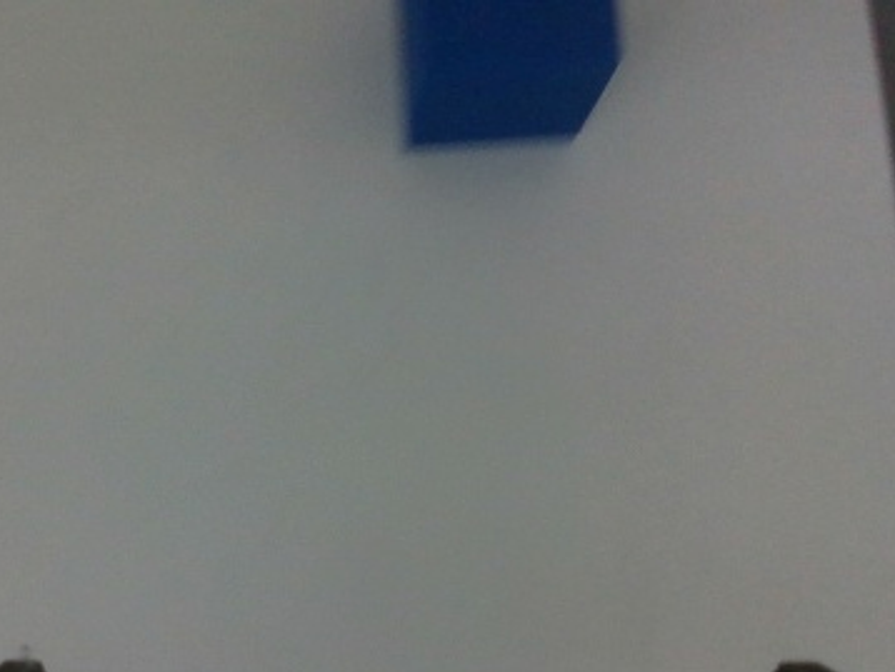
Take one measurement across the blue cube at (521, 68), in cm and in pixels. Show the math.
Physical size ≈ 5.0 cm
Opposite edges: (407, 74), (617, 63)
Size in the image = √((617 - 407)² + (74 - 63)²) = 210 px
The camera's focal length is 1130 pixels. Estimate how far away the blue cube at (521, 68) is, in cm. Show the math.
Depth = focal length · physical size / size in the image = 1130 · 5.0 / 210 = 26.9 cm
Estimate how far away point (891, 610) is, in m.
0.329
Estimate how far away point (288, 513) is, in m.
0.318
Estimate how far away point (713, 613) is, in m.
0.325
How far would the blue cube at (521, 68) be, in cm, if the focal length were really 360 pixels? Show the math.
Depth = focal length · physical size / size in the image = 360 · 5.0 / 210 = 8.6 cm
